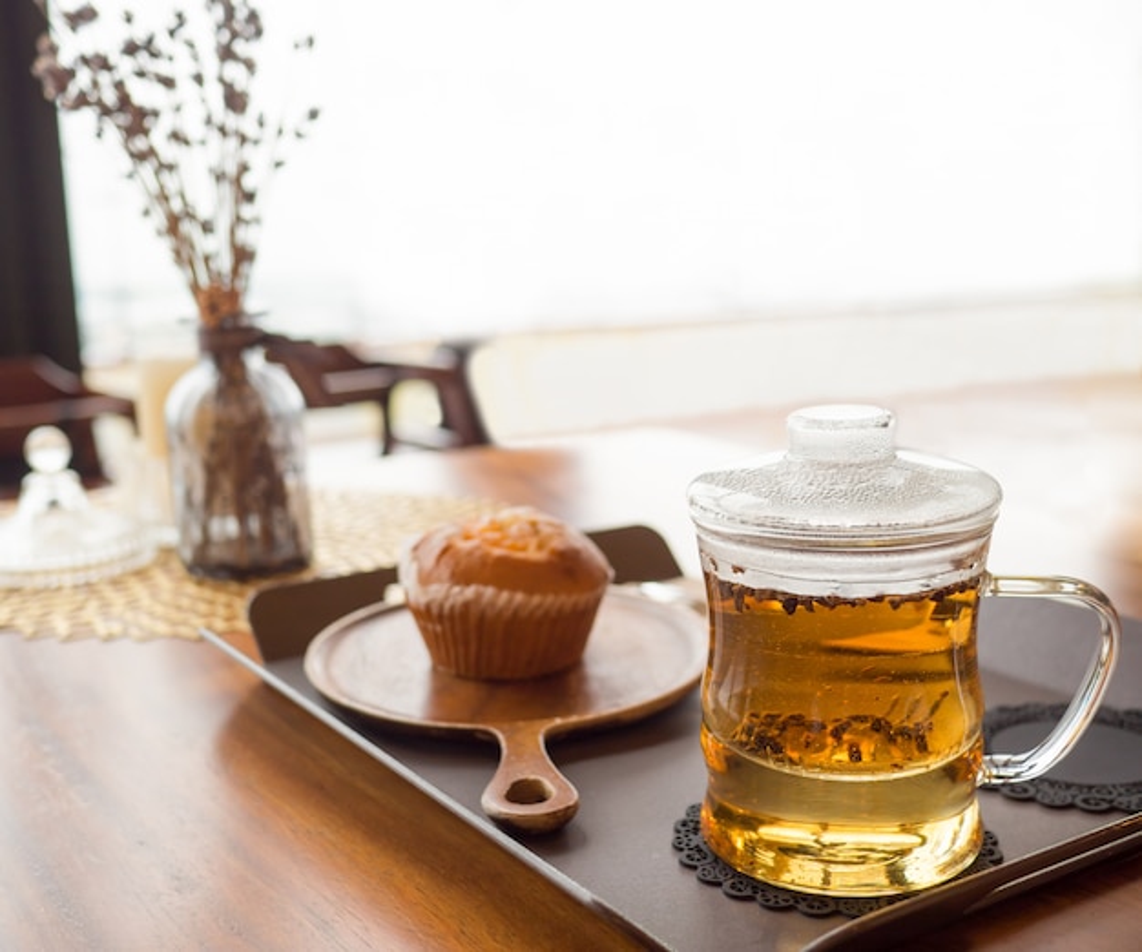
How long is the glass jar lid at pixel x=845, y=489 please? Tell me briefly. 8.7 cm end to end.
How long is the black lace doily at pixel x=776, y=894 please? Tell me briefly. 9.1 cm end to end.
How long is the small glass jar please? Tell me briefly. 12.6 cm end to end.
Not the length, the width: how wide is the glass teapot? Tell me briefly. Around 11.3 cm across.
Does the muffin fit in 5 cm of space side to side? No.
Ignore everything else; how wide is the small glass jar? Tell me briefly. Somewhere near 6.6 cm.
